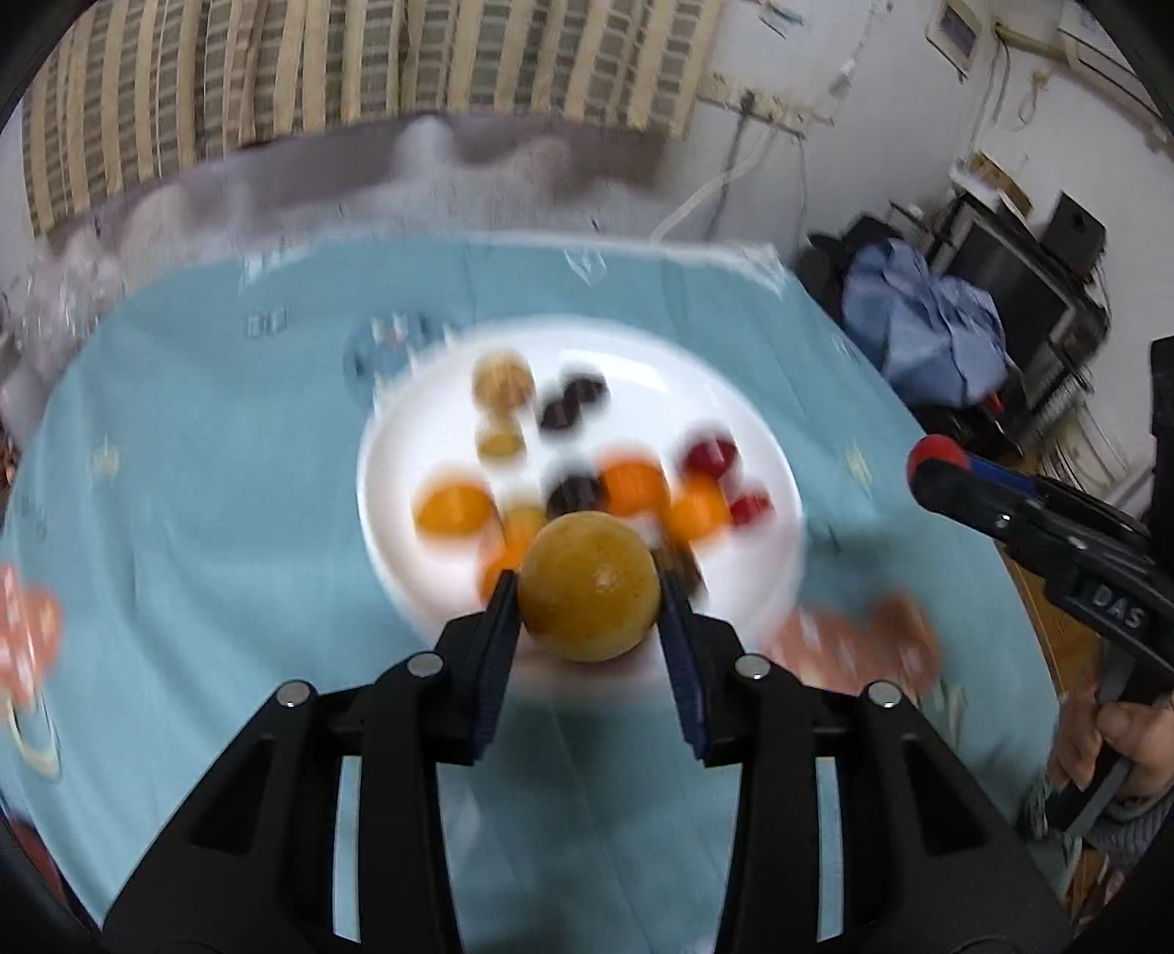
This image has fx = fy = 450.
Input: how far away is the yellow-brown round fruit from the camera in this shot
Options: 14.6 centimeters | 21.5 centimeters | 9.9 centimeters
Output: 9.9 centimeters
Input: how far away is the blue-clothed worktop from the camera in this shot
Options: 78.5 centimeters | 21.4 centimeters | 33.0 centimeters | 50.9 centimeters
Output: 21.4 centimeters
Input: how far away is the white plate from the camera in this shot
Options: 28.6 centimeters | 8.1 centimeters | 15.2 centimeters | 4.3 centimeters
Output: 28.6 centimeters
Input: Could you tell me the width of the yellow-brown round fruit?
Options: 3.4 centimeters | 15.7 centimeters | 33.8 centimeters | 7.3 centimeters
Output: 3.4 centimeters
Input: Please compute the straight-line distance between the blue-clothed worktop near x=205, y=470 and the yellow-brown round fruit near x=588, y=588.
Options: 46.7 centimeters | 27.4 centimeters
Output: 27.4 centimeters
